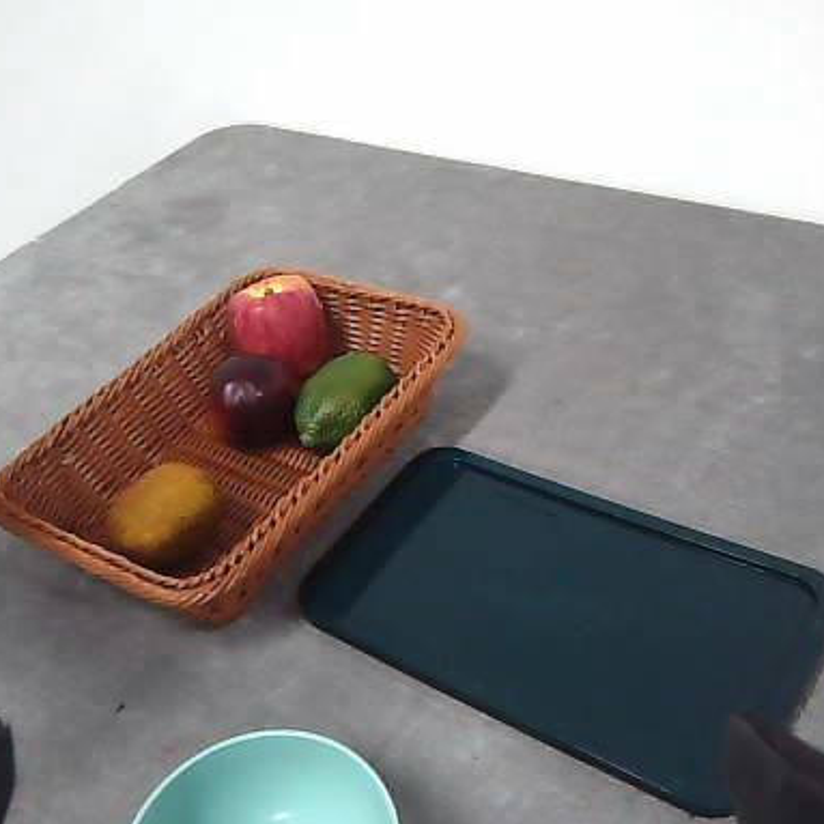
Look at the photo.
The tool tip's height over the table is 12.8 inches.
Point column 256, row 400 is 2.2 inches above the table.
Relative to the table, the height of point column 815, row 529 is 0.0 inches.
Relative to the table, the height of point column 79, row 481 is 1.2 inches.
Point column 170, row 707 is 0.0 inches above the table.
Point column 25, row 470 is 2.2 inches above the table.
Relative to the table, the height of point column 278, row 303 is 3.1 inches.
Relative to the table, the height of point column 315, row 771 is 1.5 inches.
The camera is 17.0 inches above the table.
